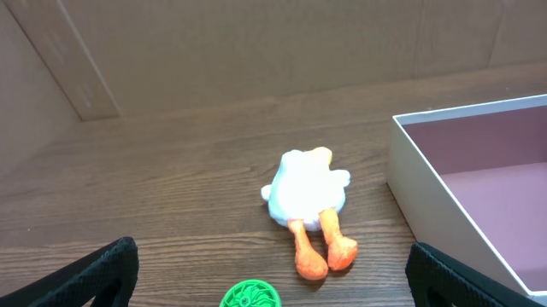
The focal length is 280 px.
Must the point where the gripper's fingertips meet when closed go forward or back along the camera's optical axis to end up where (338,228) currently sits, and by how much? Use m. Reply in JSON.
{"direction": "forward", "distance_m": 0.158}

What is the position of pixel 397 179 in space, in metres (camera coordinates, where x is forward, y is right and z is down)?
(0.297, 0.131, 0.027)

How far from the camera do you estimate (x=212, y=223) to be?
1.079 ft

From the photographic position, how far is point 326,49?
1.803ft

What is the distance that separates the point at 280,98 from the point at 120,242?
1.749ft

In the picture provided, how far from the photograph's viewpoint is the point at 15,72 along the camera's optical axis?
53.4cm

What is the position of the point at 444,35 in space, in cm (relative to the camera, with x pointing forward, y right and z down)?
(52.6, 32.4, -22.8)

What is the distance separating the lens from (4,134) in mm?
511

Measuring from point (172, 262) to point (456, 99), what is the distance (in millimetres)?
509

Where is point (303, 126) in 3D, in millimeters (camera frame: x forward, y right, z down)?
(483, 50, -48)

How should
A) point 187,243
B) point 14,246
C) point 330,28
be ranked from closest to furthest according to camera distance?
1. point 187,243
2. point 14,246
3. point 330,28

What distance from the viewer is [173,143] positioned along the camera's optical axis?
50.5 cm

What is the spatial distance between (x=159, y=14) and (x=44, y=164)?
1.182ft

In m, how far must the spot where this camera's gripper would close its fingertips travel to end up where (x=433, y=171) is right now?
0.171

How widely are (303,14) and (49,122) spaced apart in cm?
58.3

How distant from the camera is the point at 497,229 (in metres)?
0.262

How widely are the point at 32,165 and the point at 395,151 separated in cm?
63.8

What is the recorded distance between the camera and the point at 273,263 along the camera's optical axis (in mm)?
273

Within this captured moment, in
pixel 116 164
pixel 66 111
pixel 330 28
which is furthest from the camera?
pixel 66 111

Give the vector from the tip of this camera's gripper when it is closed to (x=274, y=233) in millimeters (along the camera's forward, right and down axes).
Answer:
(209, 1, 53)

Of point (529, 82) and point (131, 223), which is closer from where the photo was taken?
point (131, 223)

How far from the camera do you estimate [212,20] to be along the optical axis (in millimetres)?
526

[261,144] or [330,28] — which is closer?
[261,144]

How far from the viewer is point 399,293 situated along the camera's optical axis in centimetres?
23.1

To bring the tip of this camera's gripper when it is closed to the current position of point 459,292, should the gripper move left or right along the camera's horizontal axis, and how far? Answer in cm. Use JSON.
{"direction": "right", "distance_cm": 4.7}

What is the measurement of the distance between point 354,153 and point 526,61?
456mm

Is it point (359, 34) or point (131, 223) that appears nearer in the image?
point (131, 223)
